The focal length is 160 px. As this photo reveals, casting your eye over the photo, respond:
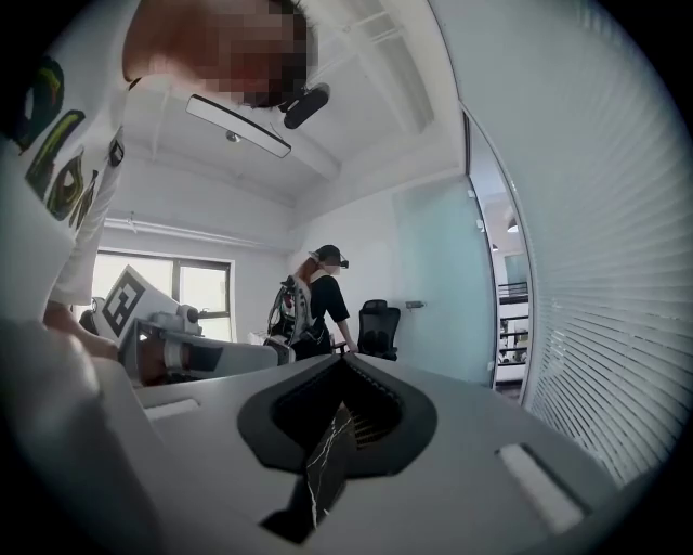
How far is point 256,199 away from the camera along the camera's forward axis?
2.698 m

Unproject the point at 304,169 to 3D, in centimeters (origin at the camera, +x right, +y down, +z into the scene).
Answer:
(-79.2, -192.9, 266.2)

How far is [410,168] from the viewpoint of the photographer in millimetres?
2000

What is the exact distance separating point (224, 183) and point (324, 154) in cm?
179.8

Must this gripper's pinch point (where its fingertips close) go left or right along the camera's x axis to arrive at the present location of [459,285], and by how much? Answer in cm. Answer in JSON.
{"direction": "right", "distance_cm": 118.8}

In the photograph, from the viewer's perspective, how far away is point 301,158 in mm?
2206

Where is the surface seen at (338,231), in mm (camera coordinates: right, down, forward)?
(-150, -677, 2518)

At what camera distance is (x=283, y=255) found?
3309mm

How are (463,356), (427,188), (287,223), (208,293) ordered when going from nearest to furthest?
(463,356) < (427,188) < (208,293) < (287,223)

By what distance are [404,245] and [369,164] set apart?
5.162 feet

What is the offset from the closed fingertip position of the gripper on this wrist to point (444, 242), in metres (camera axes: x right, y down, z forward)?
(1.077, -0.410, 1.540)

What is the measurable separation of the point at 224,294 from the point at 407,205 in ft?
10.795

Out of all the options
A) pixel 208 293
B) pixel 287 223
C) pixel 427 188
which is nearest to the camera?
pixel 427 188

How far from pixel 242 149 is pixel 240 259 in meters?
1.861

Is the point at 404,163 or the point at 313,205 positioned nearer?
the point at 404,163

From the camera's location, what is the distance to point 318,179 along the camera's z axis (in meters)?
2.967

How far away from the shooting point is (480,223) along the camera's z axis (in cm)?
143.3

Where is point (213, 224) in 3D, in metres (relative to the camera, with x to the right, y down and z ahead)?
(-2.103, -0.778, 2.092)

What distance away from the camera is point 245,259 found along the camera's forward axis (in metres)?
2.703

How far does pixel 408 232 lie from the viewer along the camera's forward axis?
1.882m

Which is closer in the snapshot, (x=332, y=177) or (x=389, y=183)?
(x=389, y=183)

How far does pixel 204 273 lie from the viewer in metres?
2.281

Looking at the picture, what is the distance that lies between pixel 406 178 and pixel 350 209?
0.942m

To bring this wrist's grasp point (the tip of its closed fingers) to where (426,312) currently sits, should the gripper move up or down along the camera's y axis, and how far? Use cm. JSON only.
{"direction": "down", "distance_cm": 37.5}

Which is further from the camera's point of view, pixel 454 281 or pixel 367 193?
pixel 367 193

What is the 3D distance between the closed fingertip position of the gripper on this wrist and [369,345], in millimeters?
1986

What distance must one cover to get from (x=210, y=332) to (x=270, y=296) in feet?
4.147
